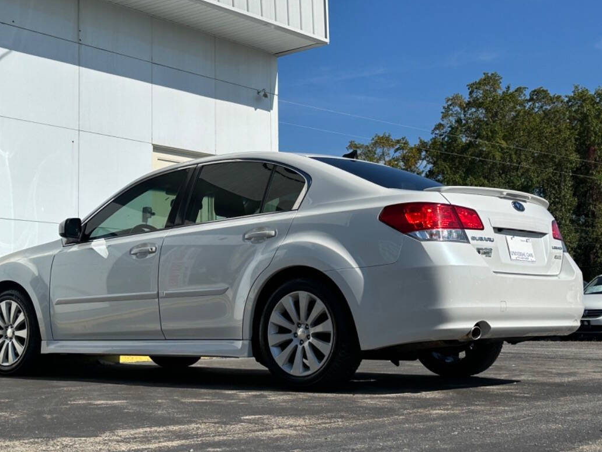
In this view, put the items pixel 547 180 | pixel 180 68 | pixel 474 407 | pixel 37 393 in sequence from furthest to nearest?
pixel 547 180 > pixel 180 68 > pixel 37 393 > pixel 474 407

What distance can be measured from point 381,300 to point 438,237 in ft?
1.69

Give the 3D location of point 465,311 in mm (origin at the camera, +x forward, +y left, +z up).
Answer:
(5925, -993, -519)

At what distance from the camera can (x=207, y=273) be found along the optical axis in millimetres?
6830

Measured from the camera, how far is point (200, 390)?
21.7 feet

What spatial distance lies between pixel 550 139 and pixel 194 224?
196 feet

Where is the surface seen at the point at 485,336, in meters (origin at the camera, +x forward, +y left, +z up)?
(6.11, -1.15, -0.69)

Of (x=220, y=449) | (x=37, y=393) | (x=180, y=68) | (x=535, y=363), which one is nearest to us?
(x=220, y=449)

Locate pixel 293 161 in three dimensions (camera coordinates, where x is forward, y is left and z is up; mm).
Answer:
(6810, 51, 449)

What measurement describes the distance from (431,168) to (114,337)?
5858 centimetres

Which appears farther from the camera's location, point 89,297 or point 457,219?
point 89,297

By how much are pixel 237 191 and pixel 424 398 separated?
6.80 ft

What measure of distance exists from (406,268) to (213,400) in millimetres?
1416

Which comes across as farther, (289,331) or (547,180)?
(547,180)

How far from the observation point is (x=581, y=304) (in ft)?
22.4

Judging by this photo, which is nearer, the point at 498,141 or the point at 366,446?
the point at 366,446

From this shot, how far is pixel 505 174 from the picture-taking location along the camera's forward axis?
207 ft

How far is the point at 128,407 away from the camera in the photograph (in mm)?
5543

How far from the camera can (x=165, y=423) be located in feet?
15.9

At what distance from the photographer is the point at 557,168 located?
2488 inches

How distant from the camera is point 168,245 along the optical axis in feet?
23.3

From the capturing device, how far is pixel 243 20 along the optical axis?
1458 centimetres

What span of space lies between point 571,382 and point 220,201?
2.84 metres
